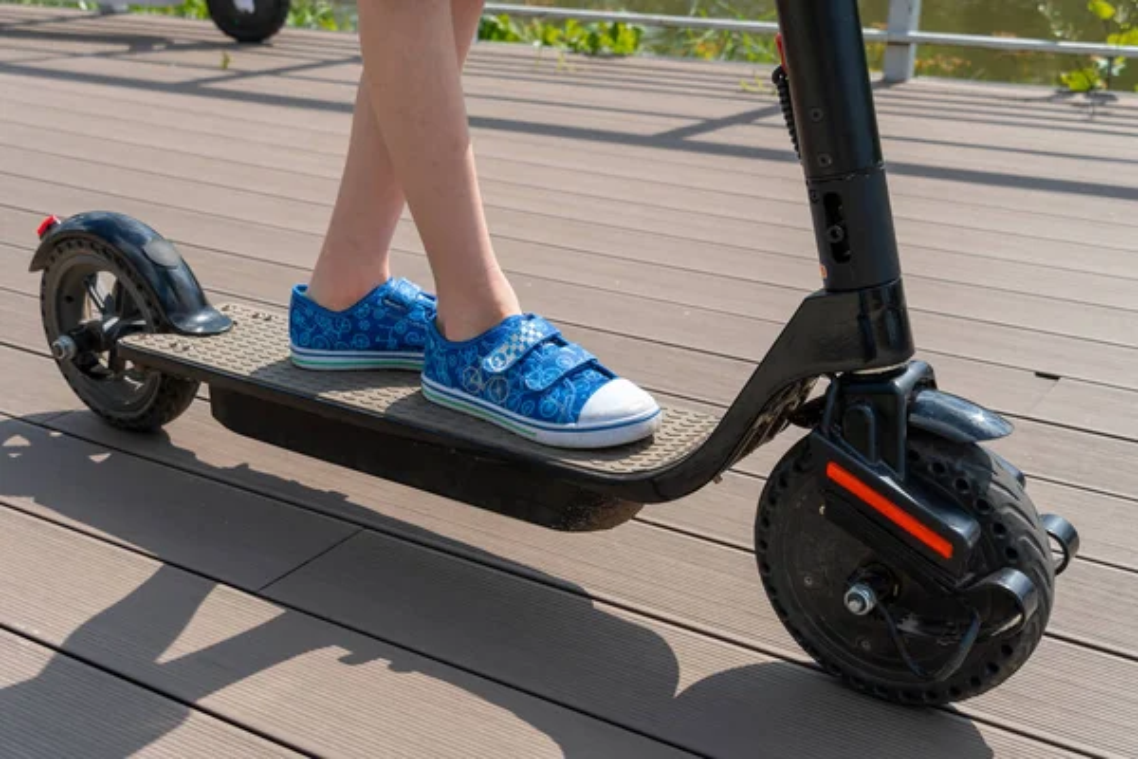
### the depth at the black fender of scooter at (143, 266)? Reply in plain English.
Maybe 192 centimetres.

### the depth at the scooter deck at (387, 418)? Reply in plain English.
Maybe 173 centimetres.

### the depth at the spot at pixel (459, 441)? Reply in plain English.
Maybe 169 centimetres.

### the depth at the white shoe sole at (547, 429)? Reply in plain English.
Maybe 167 centimetres.

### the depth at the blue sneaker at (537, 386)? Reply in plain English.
Maybe 168 centimetres.

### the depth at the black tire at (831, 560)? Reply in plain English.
Maybe 156 centimetres.

